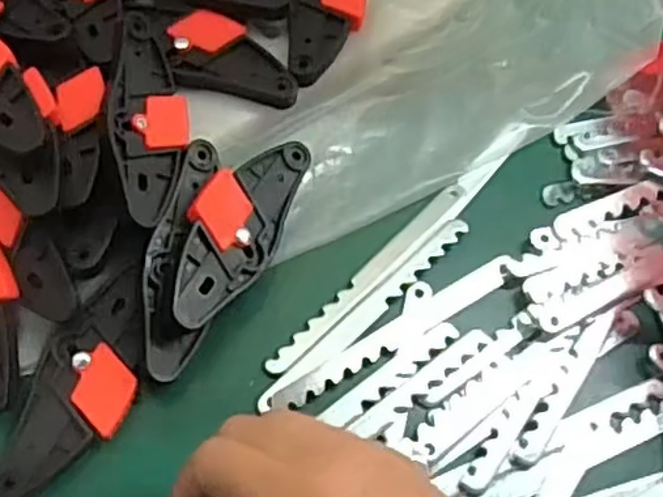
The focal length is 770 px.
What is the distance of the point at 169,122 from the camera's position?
39.9 centimetres

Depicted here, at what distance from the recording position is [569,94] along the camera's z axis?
0.45m

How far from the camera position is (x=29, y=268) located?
35.5 centimetres

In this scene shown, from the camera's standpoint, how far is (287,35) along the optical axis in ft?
1.47

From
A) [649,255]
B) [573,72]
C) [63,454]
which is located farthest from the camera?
[573,72]

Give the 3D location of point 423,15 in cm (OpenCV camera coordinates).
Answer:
(5.1, -13.6, 46.9)

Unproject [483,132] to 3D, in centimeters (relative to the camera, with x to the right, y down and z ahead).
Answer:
(8.3, -6.5, 45.2)

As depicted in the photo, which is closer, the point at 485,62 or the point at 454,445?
the point at 454,445

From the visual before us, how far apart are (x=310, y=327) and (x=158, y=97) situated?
5.68 inches

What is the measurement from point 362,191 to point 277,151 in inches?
2.08

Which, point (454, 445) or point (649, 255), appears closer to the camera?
point (454, 445)

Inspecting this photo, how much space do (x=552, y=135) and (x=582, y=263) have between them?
0.271 feet

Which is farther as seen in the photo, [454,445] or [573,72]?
[573,72]

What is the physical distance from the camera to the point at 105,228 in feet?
1.21

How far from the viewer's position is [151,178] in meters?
0.38

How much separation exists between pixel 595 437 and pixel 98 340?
24.1 centimetres

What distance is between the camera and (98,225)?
0.37 m

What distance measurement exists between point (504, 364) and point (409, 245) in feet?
0.25

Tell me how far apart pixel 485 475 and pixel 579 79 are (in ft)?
0.74

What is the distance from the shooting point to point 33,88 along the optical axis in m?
0.37

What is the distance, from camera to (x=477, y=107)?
1.510 feet

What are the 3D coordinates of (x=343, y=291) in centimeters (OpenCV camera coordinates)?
(0.5, 2.2, 40.5)

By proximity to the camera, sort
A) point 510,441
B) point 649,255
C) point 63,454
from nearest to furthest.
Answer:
point 63,454
point 510,441
point 649,255
